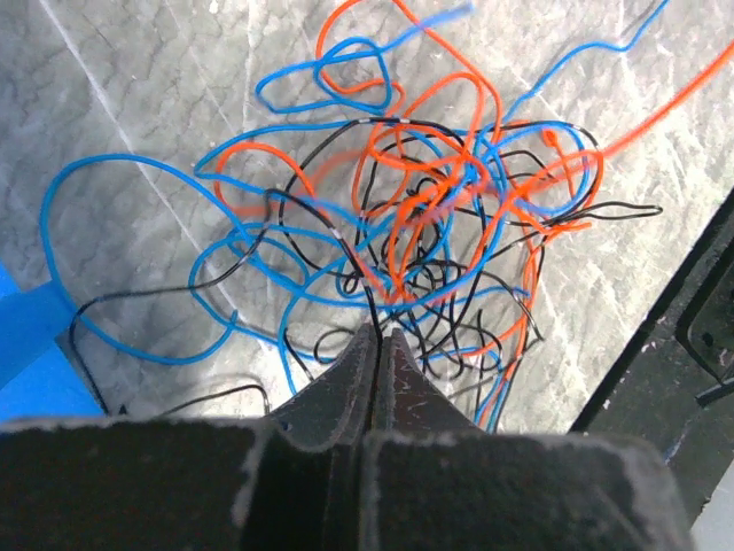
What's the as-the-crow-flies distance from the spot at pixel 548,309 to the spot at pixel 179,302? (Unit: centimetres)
16.9 cm.

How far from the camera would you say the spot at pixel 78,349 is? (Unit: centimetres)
18.5 cm.

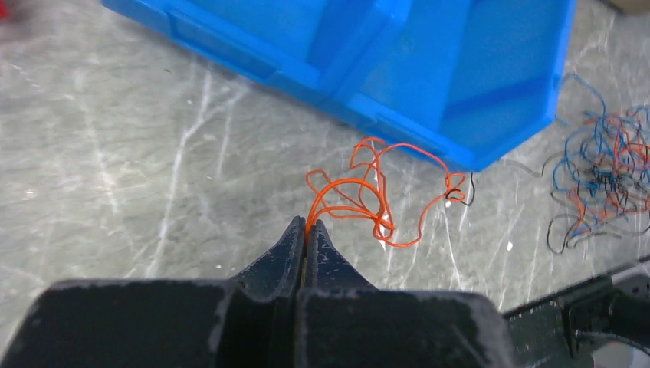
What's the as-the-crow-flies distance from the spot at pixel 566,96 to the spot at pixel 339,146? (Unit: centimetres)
34.8 cm.

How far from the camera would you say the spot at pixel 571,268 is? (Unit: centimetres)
43.0 cm.

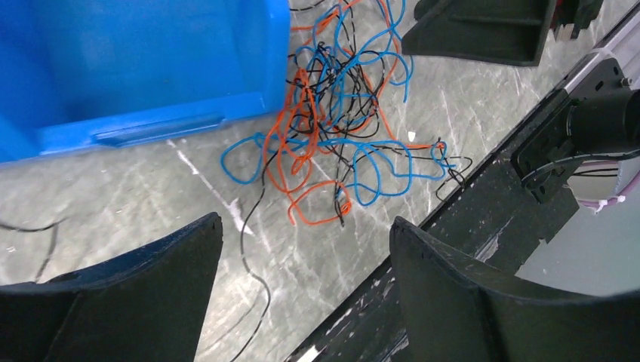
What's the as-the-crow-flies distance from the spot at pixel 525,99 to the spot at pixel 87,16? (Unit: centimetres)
41.5 cm.

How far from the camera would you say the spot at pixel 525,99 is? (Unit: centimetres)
35.9 cm.

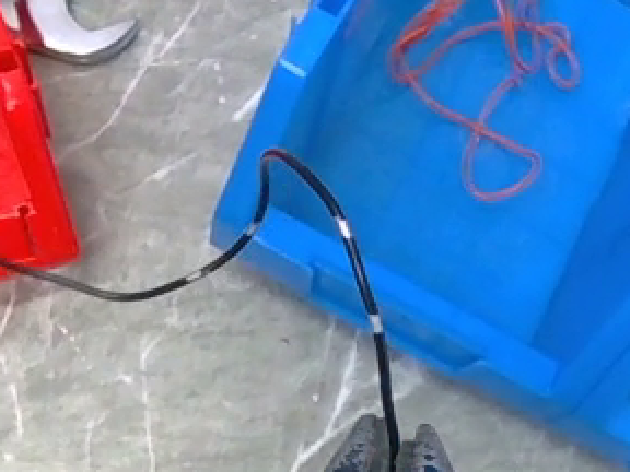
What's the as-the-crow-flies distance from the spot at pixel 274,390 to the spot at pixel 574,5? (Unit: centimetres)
24.3 cm.

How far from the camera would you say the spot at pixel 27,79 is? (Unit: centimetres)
33.1 cm.

